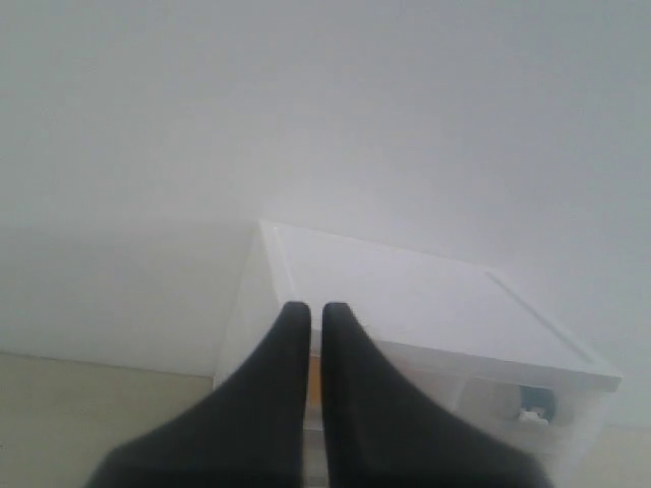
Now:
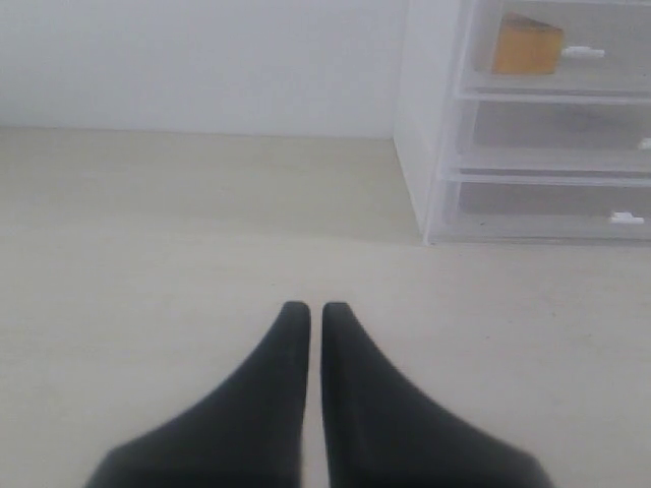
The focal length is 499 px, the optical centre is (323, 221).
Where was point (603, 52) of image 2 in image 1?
hidden
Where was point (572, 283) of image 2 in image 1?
out of view
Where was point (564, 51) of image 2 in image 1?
hidden
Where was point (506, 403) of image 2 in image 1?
out of view
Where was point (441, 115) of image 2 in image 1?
hidden
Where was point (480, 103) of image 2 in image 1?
hidden
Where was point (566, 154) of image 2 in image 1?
hidden
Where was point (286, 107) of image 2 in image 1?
[114, 335]
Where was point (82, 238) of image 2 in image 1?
out of view
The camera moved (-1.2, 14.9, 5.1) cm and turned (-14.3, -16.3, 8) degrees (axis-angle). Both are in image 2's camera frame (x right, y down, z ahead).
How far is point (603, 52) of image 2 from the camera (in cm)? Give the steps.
Match in image 1: hidden, so can't triangulate
Depth ≈ 38.7 cm
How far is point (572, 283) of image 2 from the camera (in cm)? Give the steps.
Match in image 1: out of view, so can't triangulate
Depth ≈ 42.6 cm
